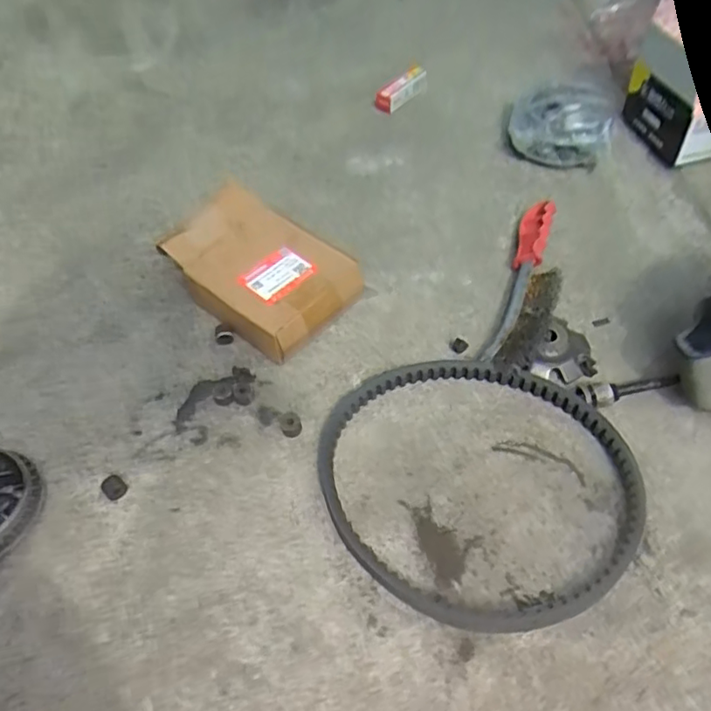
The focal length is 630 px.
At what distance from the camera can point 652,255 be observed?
26.02 inches

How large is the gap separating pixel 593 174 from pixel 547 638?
1.720 ft

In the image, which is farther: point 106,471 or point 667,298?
point 667,298

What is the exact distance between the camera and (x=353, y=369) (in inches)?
23.37

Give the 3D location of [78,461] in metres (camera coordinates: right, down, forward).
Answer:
(-0.236, 0.090, 0.539)

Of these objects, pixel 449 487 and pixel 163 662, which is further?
pixel 449 487

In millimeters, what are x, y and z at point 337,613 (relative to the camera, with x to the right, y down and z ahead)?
(-13, 189, 464)

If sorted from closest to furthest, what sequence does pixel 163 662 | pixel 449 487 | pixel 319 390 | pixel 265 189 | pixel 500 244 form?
pixel 163 662, pixel 449 487, pixel 319 390, pixel 500 244, pixel 265 189

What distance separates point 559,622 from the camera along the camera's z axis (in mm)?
452

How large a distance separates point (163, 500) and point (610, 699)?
1.177 feet

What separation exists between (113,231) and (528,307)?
0.464 meters

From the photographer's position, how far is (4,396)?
58.2 centimetres

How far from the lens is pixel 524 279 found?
24.64 inches

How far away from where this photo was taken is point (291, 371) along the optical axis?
1.958ft

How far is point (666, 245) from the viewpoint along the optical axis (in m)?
0.668

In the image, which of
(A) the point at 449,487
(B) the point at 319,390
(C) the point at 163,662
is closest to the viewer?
(C) the point at 163,662

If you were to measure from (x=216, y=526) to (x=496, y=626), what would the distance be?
0.741ft

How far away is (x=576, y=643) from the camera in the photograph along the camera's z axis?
44.2 cm

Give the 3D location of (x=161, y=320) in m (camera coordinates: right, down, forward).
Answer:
(-0.194, -0.035, 0.634)

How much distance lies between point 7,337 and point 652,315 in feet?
2.057

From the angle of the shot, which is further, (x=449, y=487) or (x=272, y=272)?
(x=272, y=272)

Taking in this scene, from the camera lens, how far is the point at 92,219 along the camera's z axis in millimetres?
710

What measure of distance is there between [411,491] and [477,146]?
1.499 ft
